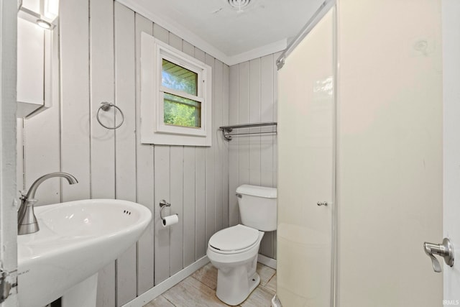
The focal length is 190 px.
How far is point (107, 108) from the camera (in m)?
1.250
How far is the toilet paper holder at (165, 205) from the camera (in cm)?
156.1
